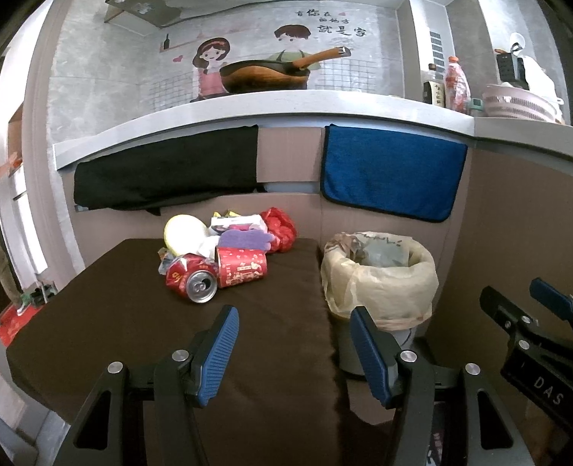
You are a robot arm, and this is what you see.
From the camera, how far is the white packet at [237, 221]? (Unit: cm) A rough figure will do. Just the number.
46
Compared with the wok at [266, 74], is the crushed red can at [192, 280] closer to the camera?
Yes
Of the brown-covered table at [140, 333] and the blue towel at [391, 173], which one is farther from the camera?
blue towel
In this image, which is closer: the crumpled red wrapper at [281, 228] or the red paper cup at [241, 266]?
red paper cup
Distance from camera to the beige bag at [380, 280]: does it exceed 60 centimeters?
No
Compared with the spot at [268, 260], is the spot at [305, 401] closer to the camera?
Yes
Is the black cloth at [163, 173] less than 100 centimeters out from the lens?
Yes
